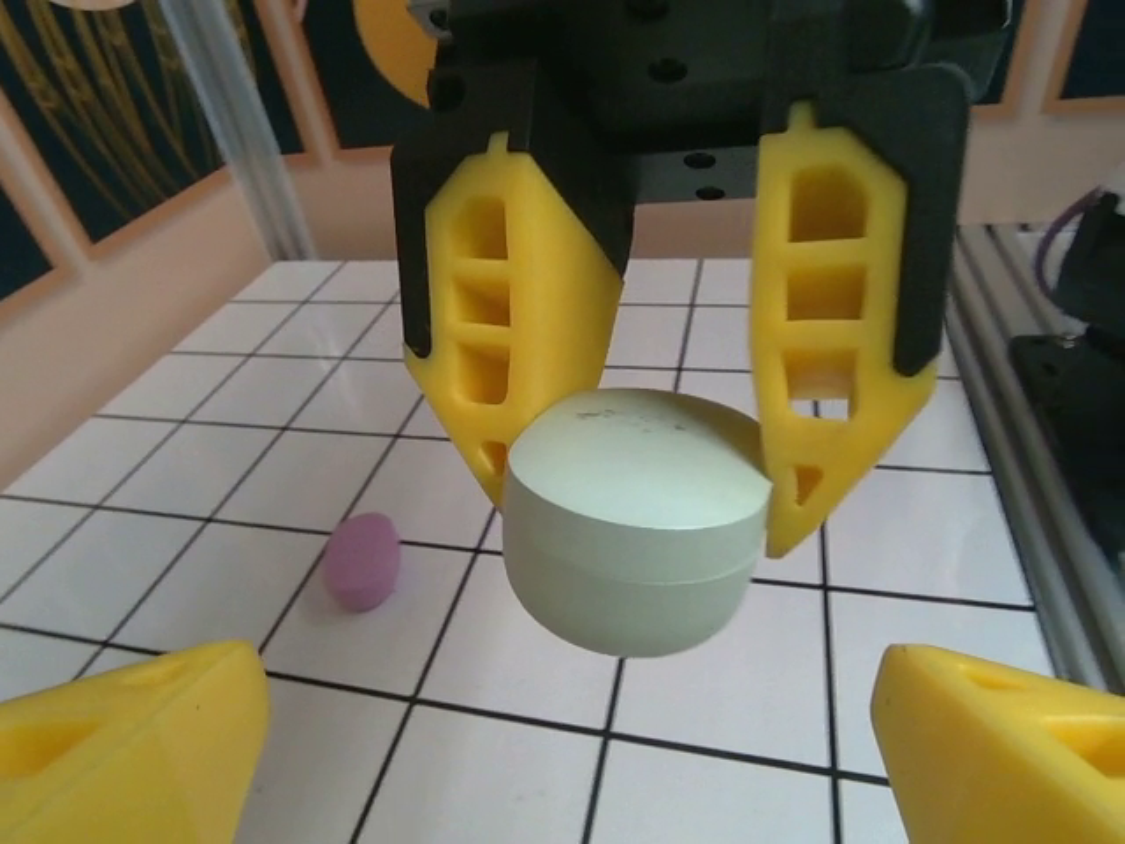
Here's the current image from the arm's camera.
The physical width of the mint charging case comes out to 3.8 cm.
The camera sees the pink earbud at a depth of 39.9 cm.
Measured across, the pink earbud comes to 4.5 cm.
